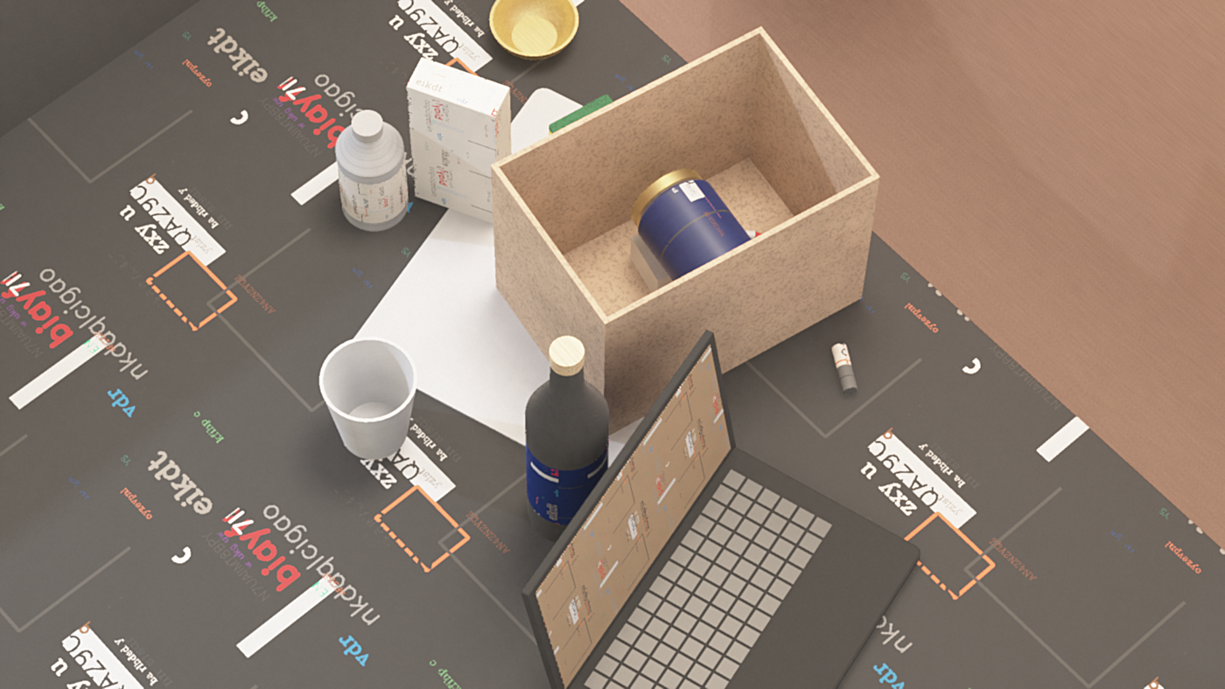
1. the bowl at <534, 26> further than 2 m from cam
(A) Yes
(B) No
A
2. Between the bottle at <372, 173> and the bowl at <534, 26>, what's the distance?
(A) 0.31 m
(B) 0.65 m
(C) 0.45 m
A
3. Going by depth from the camera, is the cup at <370, 394> the nearer one relative to pixel <1172, 454>?
(A) Yes
(B) No
A
4. Looking at this photo, what's the depth of the bottle at <372, 173>?
(A) 0.86 m
(B) 3.11 m
(C) 5.92 m
(D) 1.64 m
B
5. what is distance between pixel <1172, 454> and the laptop at <709, 563>
(A) 0.83 m
(B) 0.50 m
A
